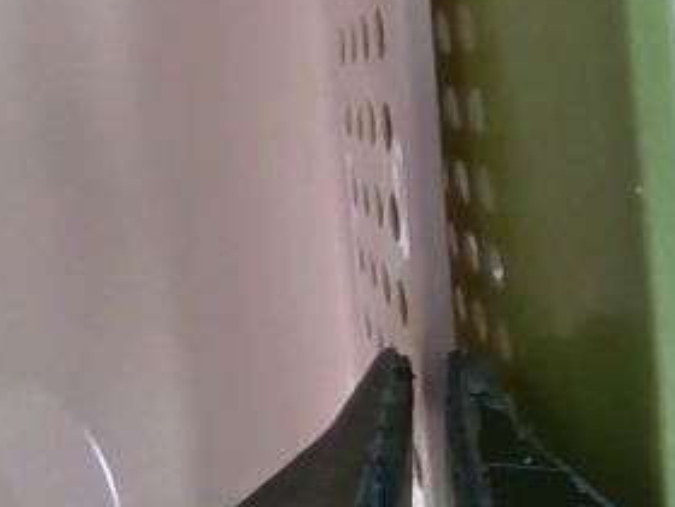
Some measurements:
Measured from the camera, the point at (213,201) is 0.253 metres away.
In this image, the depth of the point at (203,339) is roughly 0.255 metres.
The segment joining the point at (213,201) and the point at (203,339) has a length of 0.037 metres.
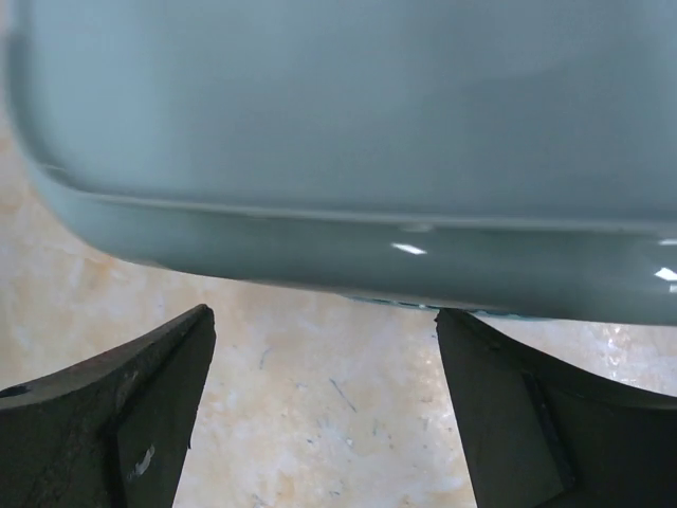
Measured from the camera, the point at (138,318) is 0.297 metres away.
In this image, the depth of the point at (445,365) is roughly 0.141 metres.
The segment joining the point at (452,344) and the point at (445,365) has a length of 0.011 metres.
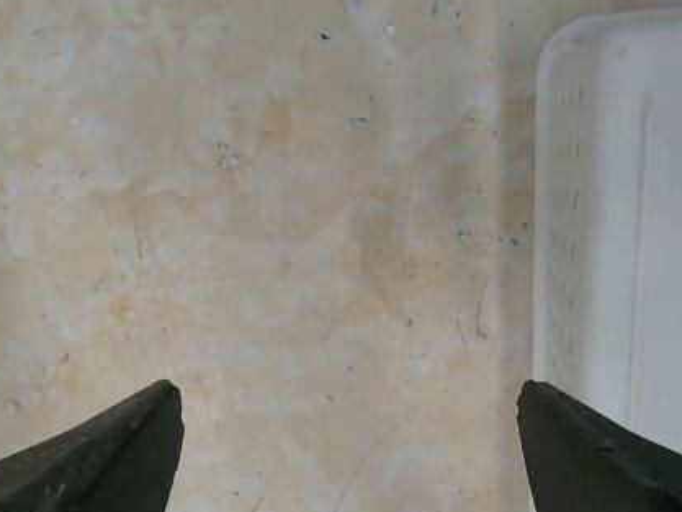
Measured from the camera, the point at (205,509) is 0.308 metres away.
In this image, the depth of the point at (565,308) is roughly 0.253 metres.
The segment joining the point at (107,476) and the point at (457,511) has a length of 0.214 metres.
